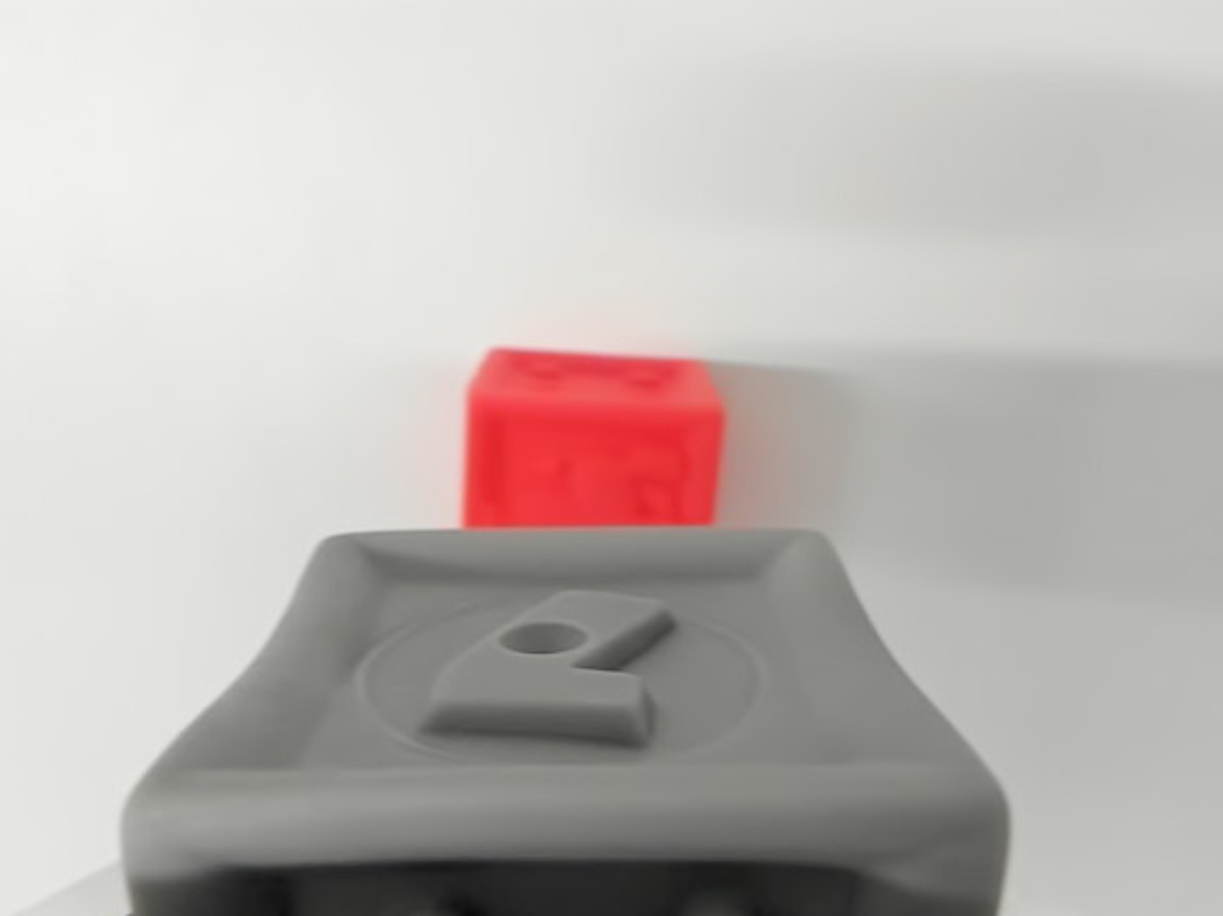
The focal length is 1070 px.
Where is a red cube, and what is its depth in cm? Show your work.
Location: (580, 438)
Edges: (469, 436), (720, 446)
Size in pixels = √((720 − 469)² + (446 − 436)²) = 251 px
True size ≈ 5.3 cm
Distance = focal length × true size ÷ size in pixels = 1070 × 5.3 ÷ 251 = 22.6 cm
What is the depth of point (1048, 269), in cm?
26.7
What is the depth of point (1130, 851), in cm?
31.4
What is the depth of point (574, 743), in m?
0.08
